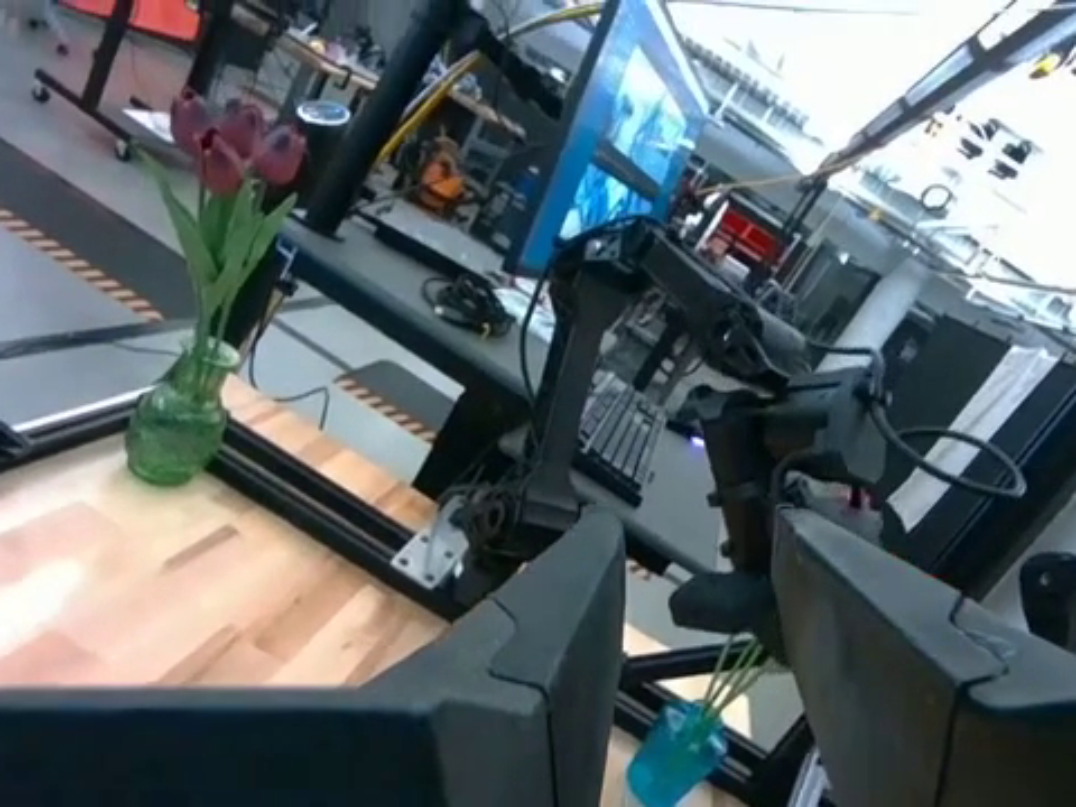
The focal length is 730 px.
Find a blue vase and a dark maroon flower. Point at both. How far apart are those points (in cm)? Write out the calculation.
Blue vase: pixel (684, 747), depth ≈ 64.1 cm
Dark maroon flower: pixel (220, 164), depth ≈ 53.3 cm
Offset in the image plane ≈ 59.5 cm
Depth offset = 64.1 - 53.3 = 10.8 cm
Straight-line distance = √(offset in the image plane² + depth offset²) = √(59.5² + 10.8²) = 60.5 cm
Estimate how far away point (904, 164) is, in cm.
508.8
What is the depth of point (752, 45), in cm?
483.5
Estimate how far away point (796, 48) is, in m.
4.743
